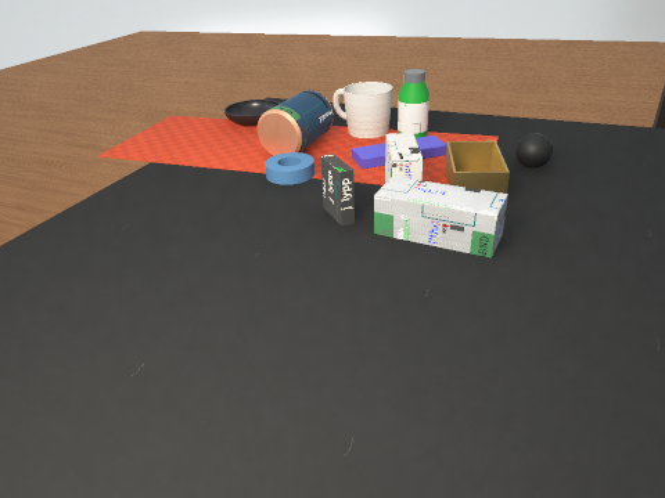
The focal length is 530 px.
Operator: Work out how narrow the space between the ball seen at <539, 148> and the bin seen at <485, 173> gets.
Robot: roughly 1.2 in
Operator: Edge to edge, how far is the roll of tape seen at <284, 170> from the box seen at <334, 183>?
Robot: roughly 3.2 in
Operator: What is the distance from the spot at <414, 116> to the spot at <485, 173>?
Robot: roughly 8.4 in
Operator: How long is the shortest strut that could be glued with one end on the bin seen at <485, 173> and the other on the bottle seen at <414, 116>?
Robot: roughly 4.1 in
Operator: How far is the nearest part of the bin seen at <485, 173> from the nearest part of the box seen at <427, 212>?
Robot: roughly 2.0 in
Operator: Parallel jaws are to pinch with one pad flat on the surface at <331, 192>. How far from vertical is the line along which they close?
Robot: roughly 90 deg
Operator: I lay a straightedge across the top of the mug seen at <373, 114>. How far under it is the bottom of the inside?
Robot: roughly 2.4 in
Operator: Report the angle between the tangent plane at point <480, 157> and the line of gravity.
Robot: roughly 0 deg
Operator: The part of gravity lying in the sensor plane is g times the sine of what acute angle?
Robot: roughly 58 deg
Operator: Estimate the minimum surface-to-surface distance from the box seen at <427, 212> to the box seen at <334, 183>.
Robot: roughly 1.2 in
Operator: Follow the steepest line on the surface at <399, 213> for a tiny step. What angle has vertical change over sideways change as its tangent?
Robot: roughly 90 deg
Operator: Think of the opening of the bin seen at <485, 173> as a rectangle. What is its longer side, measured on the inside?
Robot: roughly 3.8 in
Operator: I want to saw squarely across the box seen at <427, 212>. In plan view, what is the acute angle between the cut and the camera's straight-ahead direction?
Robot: roughly 27 deg
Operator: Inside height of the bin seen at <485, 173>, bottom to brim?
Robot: roughly 1.4 in
